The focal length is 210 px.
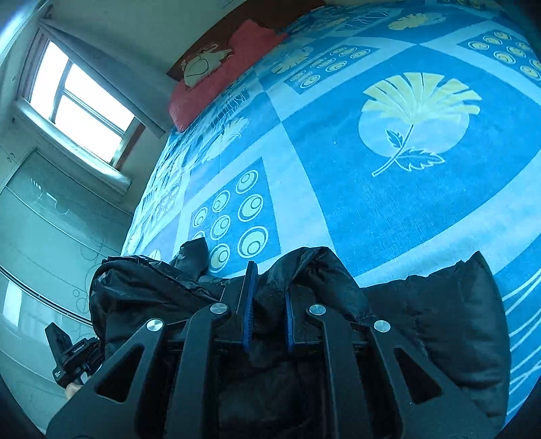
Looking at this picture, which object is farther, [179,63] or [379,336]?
[179,63]

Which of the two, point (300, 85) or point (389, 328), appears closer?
point (389, 328)

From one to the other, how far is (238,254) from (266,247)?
0.115 feet

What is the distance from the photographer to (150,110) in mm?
1220

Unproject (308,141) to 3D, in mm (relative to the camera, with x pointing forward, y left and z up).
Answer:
(207, -40, 81)

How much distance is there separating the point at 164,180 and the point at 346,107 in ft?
2.16

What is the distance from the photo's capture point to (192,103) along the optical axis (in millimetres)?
958

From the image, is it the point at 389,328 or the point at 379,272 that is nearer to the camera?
the point at 389,328

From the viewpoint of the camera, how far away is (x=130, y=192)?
6.158ft

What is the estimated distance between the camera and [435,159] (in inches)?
4.15

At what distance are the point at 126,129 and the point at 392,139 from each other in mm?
2143

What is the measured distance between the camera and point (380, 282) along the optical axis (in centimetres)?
10.2

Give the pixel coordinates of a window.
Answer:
(81, 101)

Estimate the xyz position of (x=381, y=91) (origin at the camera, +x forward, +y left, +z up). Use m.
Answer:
(0.167, -0.115, 0.133)

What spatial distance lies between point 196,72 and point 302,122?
106.1 cm

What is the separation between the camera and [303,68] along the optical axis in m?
0.34

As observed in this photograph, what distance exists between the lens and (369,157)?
0.15m

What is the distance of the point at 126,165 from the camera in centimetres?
164.7
